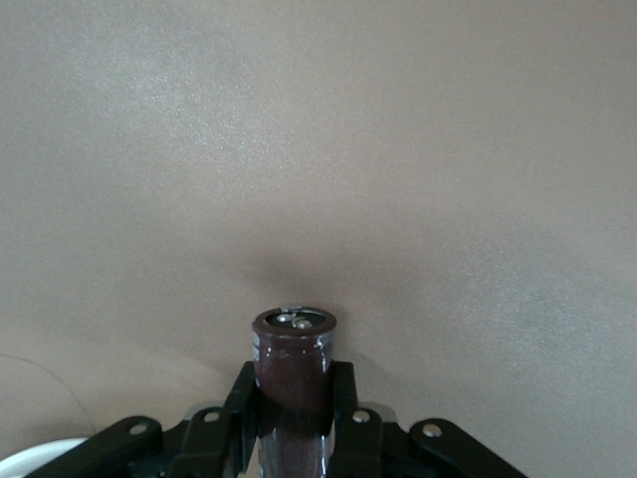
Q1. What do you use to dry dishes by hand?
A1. A dish towel

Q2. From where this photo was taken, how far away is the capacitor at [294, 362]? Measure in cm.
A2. 12.6

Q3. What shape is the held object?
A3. It is a cylinder with a round top.

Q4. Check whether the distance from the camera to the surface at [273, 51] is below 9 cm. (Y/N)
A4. N

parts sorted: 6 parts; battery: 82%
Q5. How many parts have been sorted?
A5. 6 parts

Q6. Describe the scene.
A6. A black gripper holds a dark brown cylindrical part upright, with shiny metal contacts on its top end. Behind it is a plain, pale, slightly glossy surface with soft shadows. Part of a white curved object shows in the lower left corner.

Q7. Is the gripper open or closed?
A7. The gripper is closed around an object, with its jaws holding it from both sides.

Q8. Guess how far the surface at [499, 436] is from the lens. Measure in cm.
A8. 17.6

